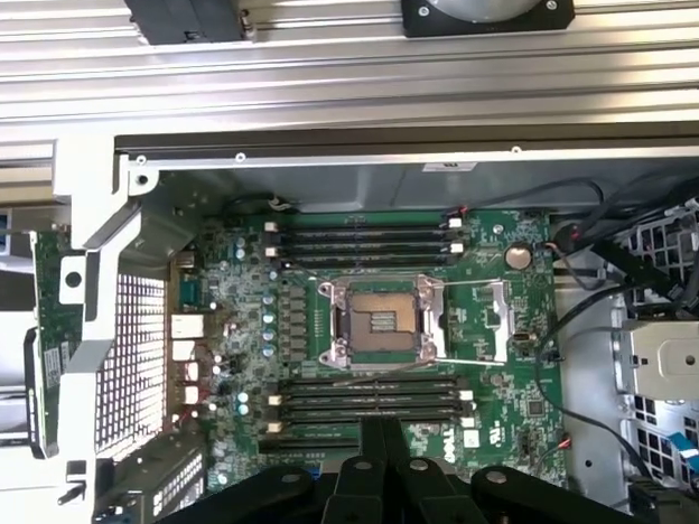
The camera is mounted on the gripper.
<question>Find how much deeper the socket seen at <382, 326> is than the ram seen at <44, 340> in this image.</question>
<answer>66 mm</answer>
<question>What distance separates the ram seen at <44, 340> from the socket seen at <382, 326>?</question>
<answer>243 mm</answer>
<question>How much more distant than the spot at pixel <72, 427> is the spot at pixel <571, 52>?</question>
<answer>201 mm</answer>
